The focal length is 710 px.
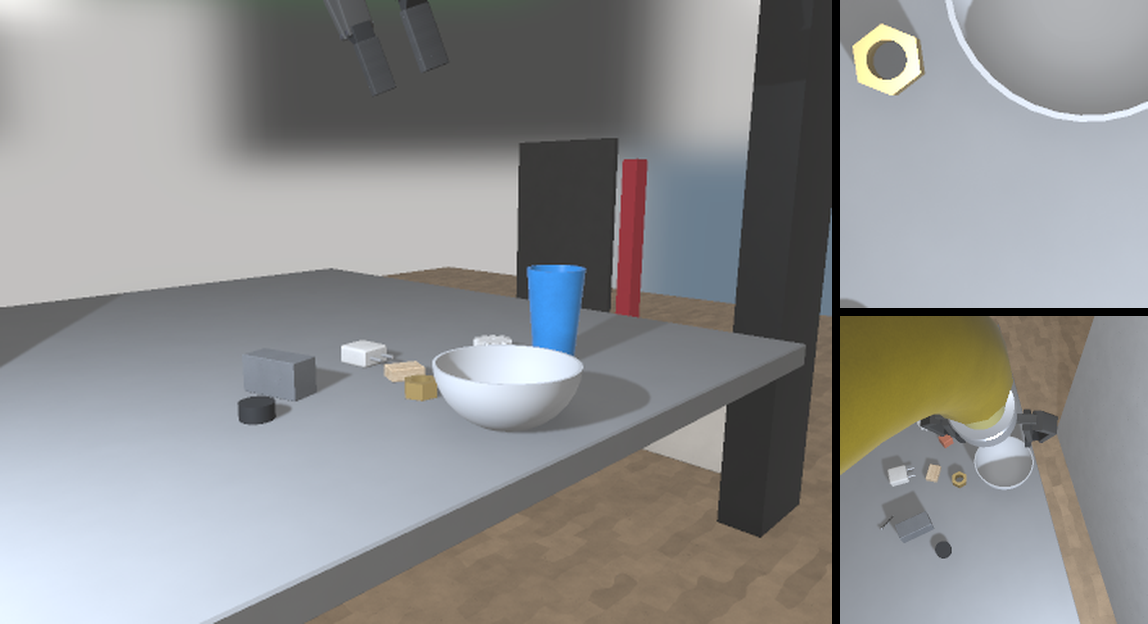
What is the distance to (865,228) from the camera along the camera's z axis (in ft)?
1.289

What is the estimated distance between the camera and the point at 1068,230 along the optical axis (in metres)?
0.388

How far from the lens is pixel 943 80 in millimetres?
384

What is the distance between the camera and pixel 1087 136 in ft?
1.257

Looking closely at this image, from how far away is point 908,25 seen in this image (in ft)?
1.253
